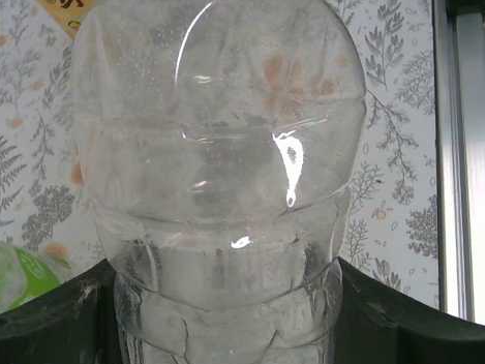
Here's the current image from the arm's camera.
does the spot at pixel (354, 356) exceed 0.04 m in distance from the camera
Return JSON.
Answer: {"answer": true}
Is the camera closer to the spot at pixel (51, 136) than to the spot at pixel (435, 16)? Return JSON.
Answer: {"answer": false}
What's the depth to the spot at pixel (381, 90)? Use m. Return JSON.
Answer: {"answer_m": 0.399}
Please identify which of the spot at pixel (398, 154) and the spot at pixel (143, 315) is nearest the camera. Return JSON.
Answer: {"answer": "spot at pixel (143, 315)"}
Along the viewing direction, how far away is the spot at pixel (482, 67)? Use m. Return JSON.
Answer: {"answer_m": 0.381}
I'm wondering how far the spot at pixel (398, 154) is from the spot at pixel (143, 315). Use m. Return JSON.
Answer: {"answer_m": 0.320}
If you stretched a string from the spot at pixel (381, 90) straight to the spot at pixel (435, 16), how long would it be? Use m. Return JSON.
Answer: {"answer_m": 0.096}
